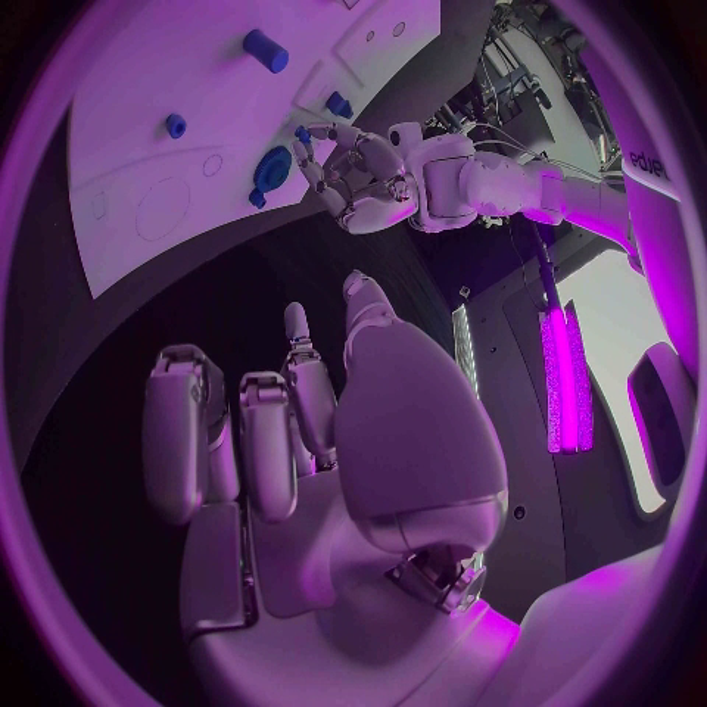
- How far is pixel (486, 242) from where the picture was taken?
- Around 91.2 inches.
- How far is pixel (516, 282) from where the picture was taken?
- Around 87.7 inches.
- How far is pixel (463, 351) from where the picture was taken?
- Around 96.6 inches.
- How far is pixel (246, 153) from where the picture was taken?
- Around 6.6 inches.
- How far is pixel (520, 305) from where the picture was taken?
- Around 78.6 inches.
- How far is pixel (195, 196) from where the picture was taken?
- Around 6.0 inches.
